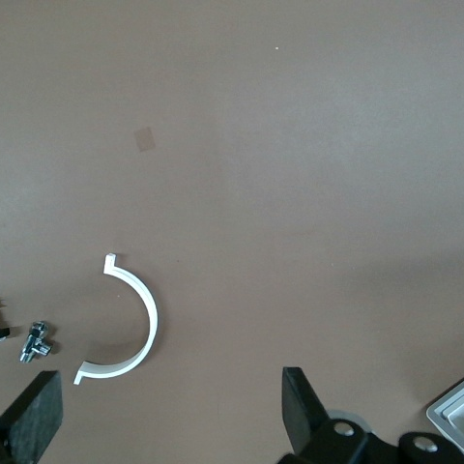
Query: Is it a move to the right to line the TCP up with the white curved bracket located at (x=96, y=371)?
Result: No
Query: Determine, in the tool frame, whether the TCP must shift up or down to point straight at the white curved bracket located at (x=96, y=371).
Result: Down
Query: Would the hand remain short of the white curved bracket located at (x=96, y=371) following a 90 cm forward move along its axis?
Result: No
